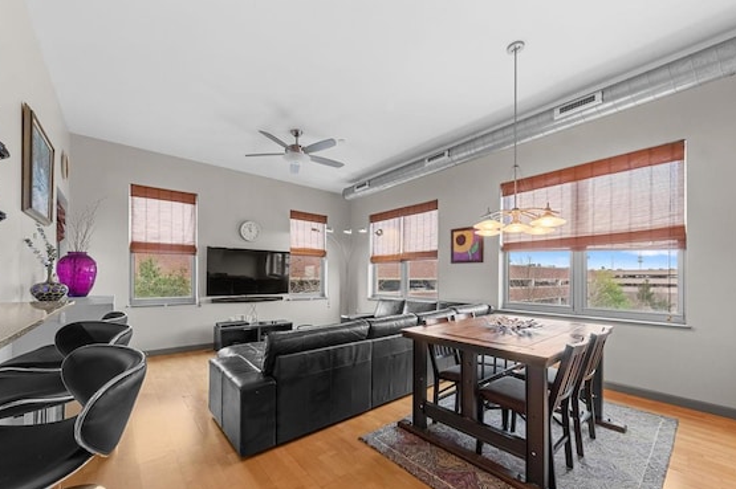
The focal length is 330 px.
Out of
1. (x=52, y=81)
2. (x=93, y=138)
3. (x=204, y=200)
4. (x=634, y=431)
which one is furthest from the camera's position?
(x=204, y=200)

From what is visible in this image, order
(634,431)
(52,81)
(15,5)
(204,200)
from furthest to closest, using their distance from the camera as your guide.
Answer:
(204,200) > (52,81) > (634,431) > (15,5)

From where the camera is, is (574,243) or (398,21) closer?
(398,21)

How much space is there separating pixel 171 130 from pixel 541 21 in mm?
4164

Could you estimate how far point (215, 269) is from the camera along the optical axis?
211 inches

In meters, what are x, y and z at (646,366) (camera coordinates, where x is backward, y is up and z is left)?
(-3.28, -1.22, -2.76)

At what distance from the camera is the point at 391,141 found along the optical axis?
462 cm

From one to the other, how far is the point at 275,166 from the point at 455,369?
4.36m

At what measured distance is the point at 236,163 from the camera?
548 cm

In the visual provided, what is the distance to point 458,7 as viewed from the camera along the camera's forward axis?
2333 millimetres

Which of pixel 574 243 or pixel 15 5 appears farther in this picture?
pixel 574 243

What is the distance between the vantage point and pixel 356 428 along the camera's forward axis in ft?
8.64

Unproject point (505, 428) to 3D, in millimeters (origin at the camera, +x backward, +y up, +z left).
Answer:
(-2501, -1426, -1058)

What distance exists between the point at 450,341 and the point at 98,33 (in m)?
3.51

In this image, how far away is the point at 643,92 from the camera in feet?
9.38

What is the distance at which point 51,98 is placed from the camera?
125 inches

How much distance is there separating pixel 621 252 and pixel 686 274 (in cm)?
57

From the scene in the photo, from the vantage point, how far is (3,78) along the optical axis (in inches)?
75.8

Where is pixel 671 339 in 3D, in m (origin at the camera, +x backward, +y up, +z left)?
(-3.16, -0.92, -2.89)

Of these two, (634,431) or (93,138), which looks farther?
(93,138)

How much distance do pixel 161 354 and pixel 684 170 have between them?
670 cm

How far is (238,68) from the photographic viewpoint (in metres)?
2.98

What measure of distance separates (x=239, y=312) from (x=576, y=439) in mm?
5028
